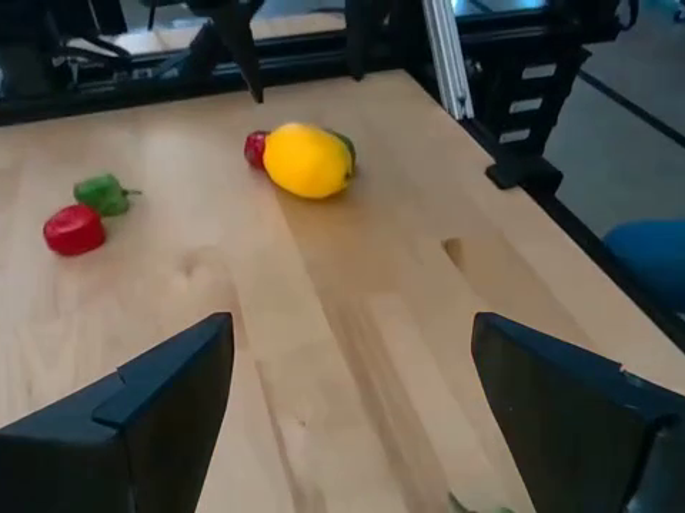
### If I nudge the red berry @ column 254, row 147 horizontally to increase its separation from the gripper, does it move right or left?
Left

### Which way does the red pepper @ column 73, row 228 travel if it's shoved inward, toward the photo's middle, right or left?
Right

### If this photo were mirrored horizontally, would the red pepper @ column 73, row 228 appear to the left or right of the yellow lemon?
Right

